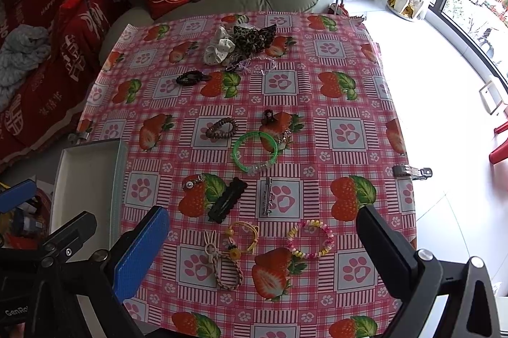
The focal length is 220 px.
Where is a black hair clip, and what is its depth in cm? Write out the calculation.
Pixel: (226, 202)
Endpoints: (212, 221), (241, 180)
Apparent size = sqrt((241 - 212)^2 + (221 - 180)^2) = 50 px
Actual size ≈ 8.3 cm
Distance = focal length * actual size / apparent size = 220 * 8.3 / 50 = 36.5 cm
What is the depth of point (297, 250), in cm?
30.9
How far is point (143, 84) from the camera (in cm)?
48.8
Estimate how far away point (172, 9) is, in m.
0.839
